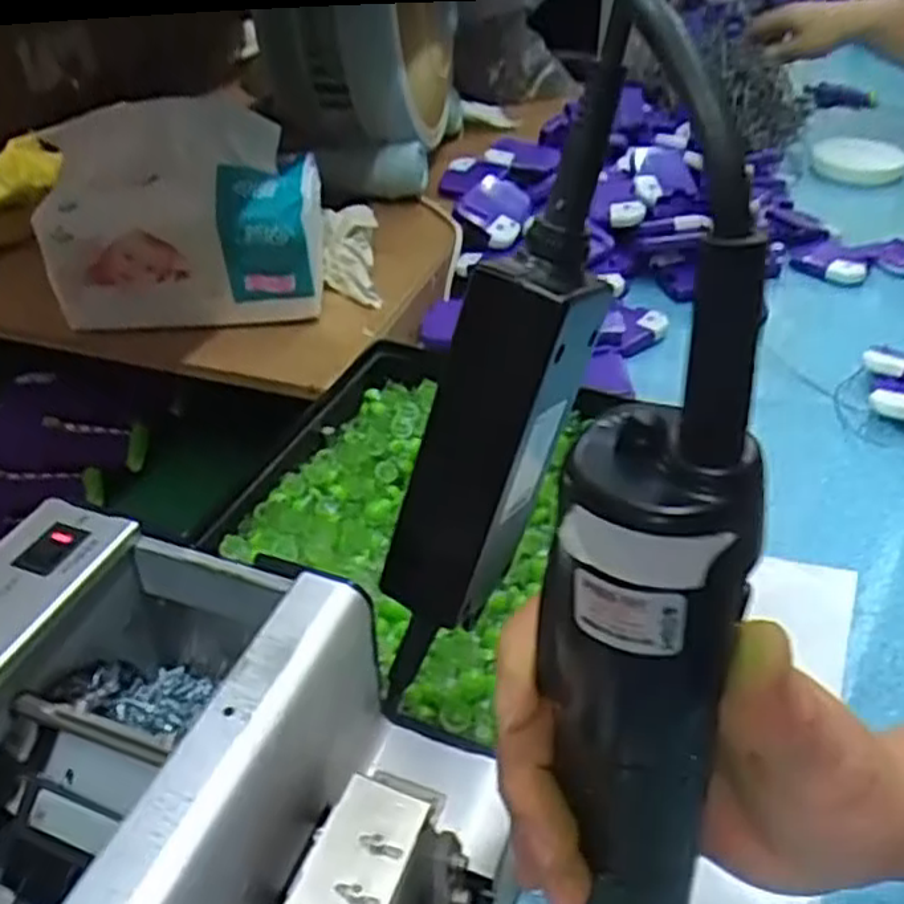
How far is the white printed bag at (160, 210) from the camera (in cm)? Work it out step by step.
Edge pixels: (32, 213), (322, 213)
Actual span: about 17.5 cm
Span in pixels = 322 - 32 = 290 px
Focal length: about 860 px
Depth = focal length * actual span / span in pixels = 860 * 17.5 / 290 = 51.9 cm
